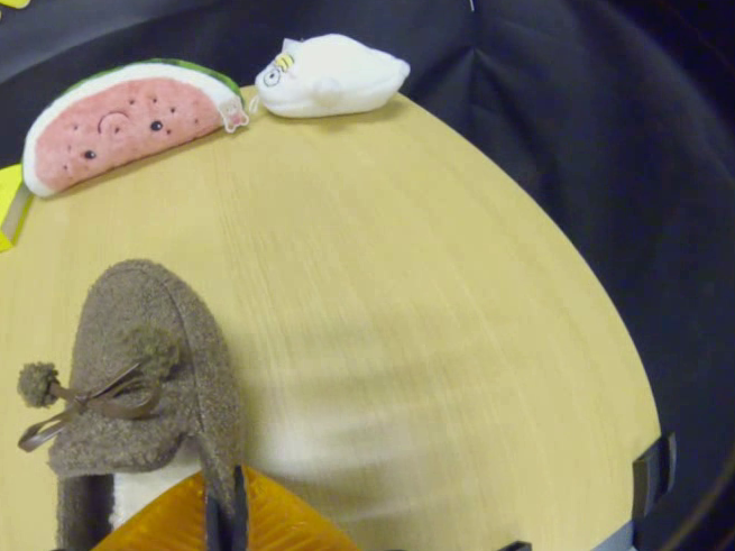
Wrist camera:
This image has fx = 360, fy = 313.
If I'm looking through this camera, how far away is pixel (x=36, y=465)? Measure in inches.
About 5.7 in.
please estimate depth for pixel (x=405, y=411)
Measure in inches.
About 8.9 in.
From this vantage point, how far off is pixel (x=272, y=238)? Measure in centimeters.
About 30.8 cm.
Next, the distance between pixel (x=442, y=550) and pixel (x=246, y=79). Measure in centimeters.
About 85.1 cm.
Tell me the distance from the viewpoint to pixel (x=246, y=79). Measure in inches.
About 24.2 in.
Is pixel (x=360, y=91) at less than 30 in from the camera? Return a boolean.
True
